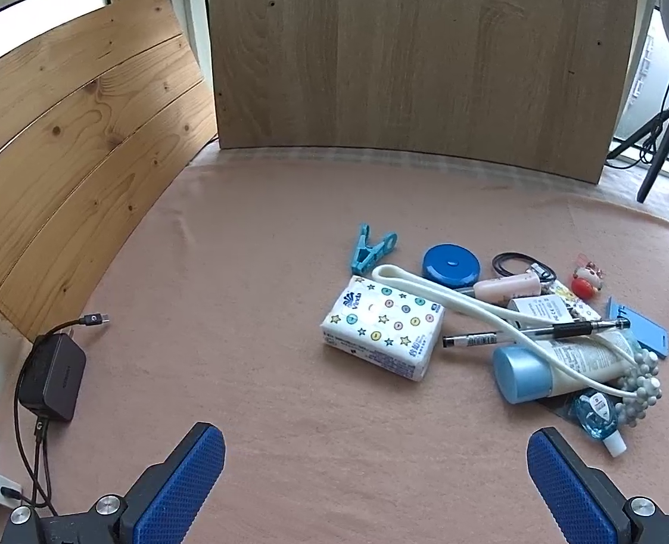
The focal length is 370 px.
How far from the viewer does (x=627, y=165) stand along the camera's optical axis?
0.48m

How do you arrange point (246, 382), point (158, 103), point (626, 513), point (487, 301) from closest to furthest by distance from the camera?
point (626, 513) < point (246, 382) < point (487, 301) < point (158, 103)

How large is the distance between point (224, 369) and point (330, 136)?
0.34 metres

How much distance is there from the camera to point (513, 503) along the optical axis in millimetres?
176

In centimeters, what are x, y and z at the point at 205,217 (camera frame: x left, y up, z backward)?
(14.5, 6.3, -39.1)

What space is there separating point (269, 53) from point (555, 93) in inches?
14.57

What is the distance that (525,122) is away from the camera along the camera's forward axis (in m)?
0.41

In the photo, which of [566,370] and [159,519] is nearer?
[159,519]

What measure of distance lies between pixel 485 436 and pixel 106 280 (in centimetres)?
38.0

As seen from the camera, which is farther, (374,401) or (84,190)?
(84,190)

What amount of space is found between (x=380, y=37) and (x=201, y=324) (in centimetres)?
38.1

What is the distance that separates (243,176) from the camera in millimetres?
445

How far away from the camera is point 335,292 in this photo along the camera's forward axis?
0.995ft

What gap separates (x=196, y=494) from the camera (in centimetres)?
8.3

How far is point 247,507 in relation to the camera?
189mm

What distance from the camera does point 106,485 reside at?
19.6 centimetres

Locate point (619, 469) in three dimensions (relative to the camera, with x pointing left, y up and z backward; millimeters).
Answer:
(-203, -137, -174)

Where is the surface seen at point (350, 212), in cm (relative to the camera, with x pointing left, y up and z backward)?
(-1.6, 6.2, -37.8)

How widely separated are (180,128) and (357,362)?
421 millimetres

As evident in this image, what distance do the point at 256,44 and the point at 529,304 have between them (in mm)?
444

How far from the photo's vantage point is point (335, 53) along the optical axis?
0.41 metres

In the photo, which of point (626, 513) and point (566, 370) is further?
point (566, 370)

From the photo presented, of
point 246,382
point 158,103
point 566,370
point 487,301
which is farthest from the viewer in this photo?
point 158,103
